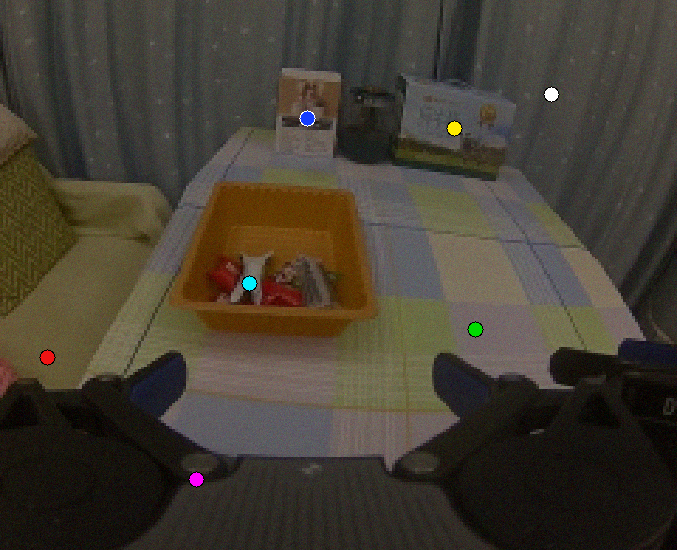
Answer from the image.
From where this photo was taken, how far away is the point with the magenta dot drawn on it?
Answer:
2 inches
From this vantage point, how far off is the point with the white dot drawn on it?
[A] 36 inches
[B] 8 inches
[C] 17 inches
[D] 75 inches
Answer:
[A]
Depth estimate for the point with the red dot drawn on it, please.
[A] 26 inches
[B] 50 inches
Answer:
[A]
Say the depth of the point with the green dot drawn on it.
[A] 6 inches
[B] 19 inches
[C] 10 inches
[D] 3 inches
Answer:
[B]
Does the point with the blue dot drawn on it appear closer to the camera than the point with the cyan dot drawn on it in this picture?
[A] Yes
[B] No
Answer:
[B]
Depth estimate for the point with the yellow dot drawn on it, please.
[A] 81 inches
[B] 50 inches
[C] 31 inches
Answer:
[C]
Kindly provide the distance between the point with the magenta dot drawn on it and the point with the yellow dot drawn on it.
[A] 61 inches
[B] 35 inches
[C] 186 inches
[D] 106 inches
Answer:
[B]
